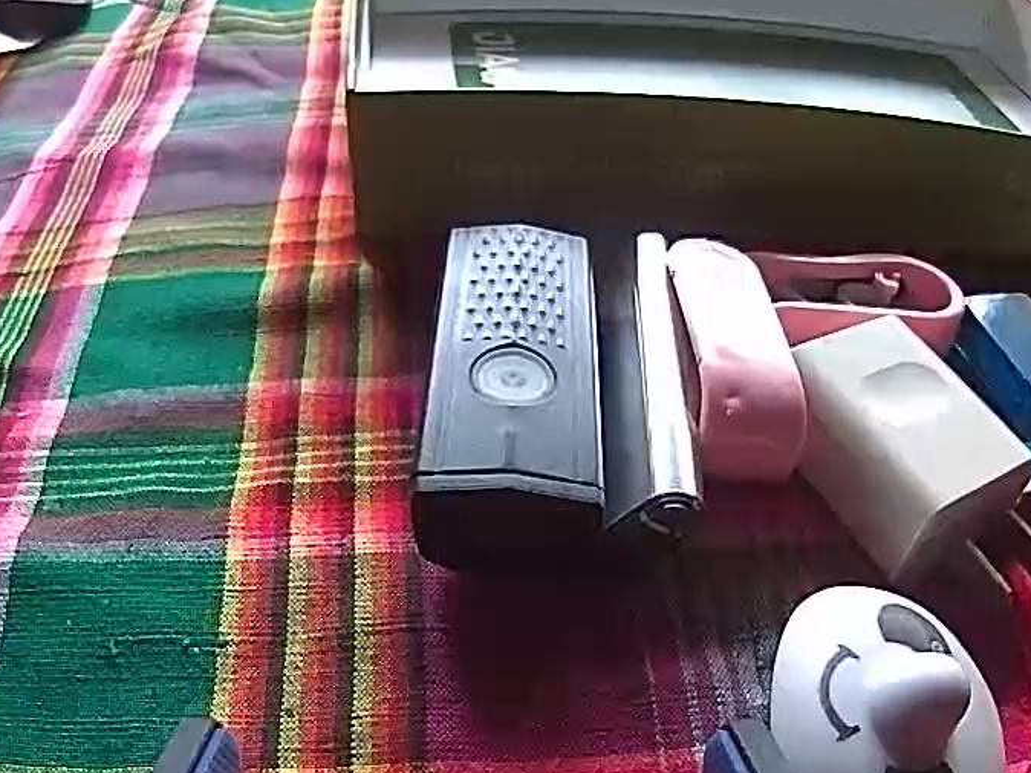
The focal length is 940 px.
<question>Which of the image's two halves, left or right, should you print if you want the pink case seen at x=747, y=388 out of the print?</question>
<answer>left</answer>
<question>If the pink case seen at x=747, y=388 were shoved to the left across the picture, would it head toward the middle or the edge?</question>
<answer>the middle</answer>
